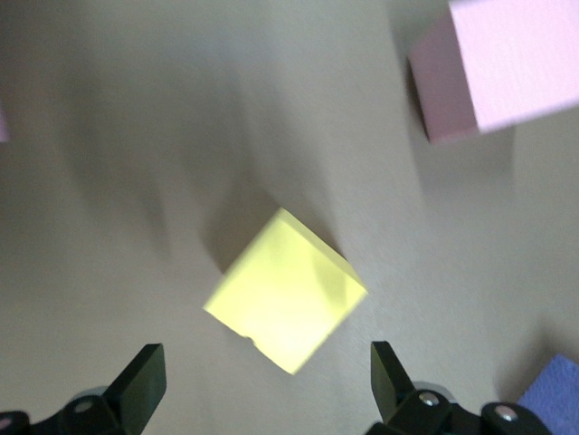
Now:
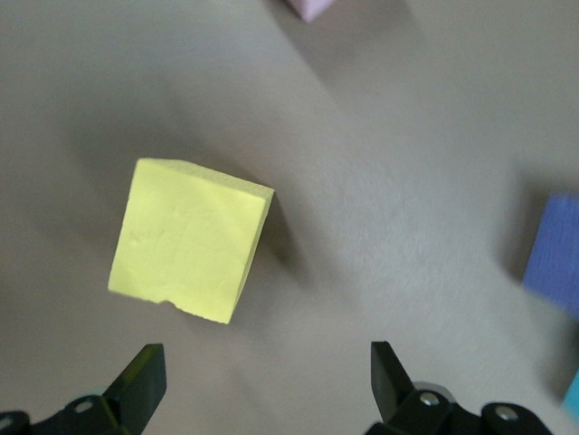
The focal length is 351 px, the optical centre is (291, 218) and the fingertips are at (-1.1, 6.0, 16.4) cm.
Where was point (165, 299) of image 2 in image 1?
[248, 336]
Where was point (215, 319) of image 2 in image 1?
[284, 369]
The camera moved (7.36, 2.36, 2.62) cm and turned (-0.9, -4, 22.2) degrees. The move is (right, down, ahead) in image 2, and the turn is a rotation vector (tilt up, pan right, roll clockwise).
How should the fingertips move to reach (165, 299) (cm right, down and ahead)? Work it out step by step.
In image 1: (248, 336)
Lens distortion: small
Without the rotation = (248, 336) rotated by (0.9, 4, -22.2) degrees = (319, 333)
Parallax in x = 319 − 165 = 154 px
Pixels from centre = 319 − 291 = 28 px
Depth = (focal length × move right − pixels from centre × move ahead) ÷ parallax = (351 × 7.36 − 28 × 2.62) ÷ 154 = (2583.36 − 73.36) ÷ 154 = 2510 ÷ 154 = 16.3 cm
Right of the camera = (x − centre x) × depth ÷ focal length = (165 − 291) × 16.3 ÷ 351 = -5.9 cm
Down from the camera = (y − centre y) × depth ÷ focal length = (299 − 218) × 16.3 ÷ 351 = 3.8 cm
Offset = (right, down, depth) − fingertips = (-5.9, 3.8, 16.3) − (-1.1, 6.0, 16.4) = (-4.8, -2.2, -0.1) cm
Between the fingers? no
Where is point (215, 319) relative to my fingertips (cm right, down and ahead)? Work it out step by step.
In image 1: (284, 369)
Lens distortion: small
Without the rotation = (284, 369) rotated by (0.9, 4, -22.2) degrees = (364, 350)
Parallax in x = 364 − 215 = 149 px
Pixels from centre = 364 − 291 = 73 px
Depth = (focal length × move right − pixels from centre × move ahead) ÷ parallax = (351 × 7.36 − 73 × 2.62) ÷ 149 = (2583.36 − 191.26) ÷ 149 = 2392.1 ÷ 149 = 16.1 cm
Right of the camera = (x − centre x) × depth ÷ focal length = (215 − 291) × 16.1 ÷ 351 = -3.5 cm
Down from the camera = (y − centre y) × depth ÷ focal length = (319 − 218) × 16.1 ÷ 351 = 4.6 cm
Offset = (right, down, depth) − fingertips = (-3.5, 4.6, 16.1) − (-1.1, 6.0, 16.4) = (-2.4, -1.4, -0.3) cm
Between the fingers? maybe
